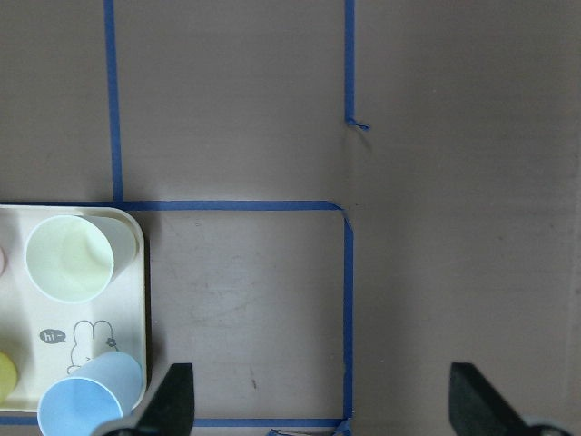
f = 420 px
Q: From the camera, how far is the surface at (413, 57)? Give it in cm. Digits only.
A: 42.3
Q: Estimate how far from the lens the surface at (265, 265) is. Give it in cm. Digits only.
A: 44.5
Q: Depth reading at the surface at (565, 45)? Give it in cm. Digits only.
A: 42.3
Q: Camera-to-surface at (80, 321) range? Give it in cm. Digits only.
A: 45.4
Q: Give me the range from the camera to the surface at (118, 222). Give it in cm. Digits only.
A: 41.7
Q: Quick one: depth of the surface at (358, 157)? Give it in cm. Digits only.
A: 43.3
